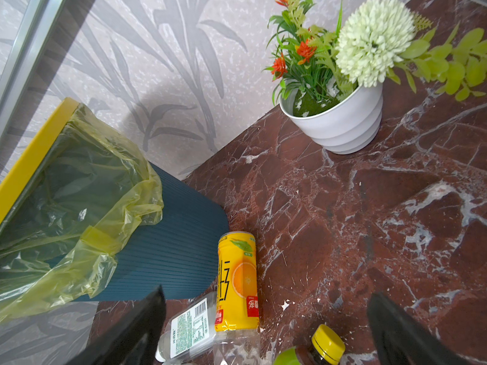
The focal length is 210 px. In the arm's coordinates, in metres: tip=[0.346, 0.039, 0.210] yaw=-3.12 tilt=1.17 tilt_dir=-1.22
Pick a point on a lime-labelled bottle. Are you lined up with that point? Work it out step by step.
Lime-labelled bottle: at (324, 352)
Going straight down, the gripper lands at: (373, 317)
Offset right in the image ~ -0.043 m
Offset up in the image ~ -0.027 m
Image right, in the arm's axes = (cos(yaw), sin(yaw)) = (cos(-3.12), sin(-3.12)) = (-1.000, -0.022)
Image up, in the arm's axes = (-sin(yaw), cos(yaw)) = (0.022, -1.000)
Move = offset right * image right + offset up * image up = -0.043 * (-1.000, -0.022) + (-0.027) * (0.022, -1.000) = (0.042, 0.028) m
New position = tip + move = (0.346, 0.039) + (0.042, 0.028) = (0.388, 0.067) m
Length of the move = sqrt(0.042**2 + 0.028**2) = 0.050 m
Lined up (within 0.02 m)? 0.050 >= 0.02, so no
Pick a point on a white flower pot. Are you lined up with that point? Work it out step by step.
White flower pot: at (343, 128)
Going straight down, the gripper lands at: (373, 317)
Offset right in the image ~ 0.039 m (as if seen from straight overhead; perspective puts the point's pixel left of the landing spot)
Offset up in the image ~ 0.186 m
Image right, in the arm's axes = (cos(yaw), sin(yaw)) = (cos(-3.12), sin(-3.12)) = (-1.000, -0.022)
Image up, in the arm's axes = (-sin(yaw), cos(yaw)) = (0.022, -1.000)
Move = offset right * image right + offset up * image up = 0.039 * (-1.000, -0.022) + 0.186 * (0.022, -1.000) = (-0.035, -0.187) m
New position = tip + move = (0.346, 0.039) + (-0.035, -0.187) = (0.311, -0.148) m
Length of the move = sqrt((-0.035)**2 + (-0.187)**2) = 0.190 m
Lined up (within 0.02 m)? 0.190 >= 0.02, so no
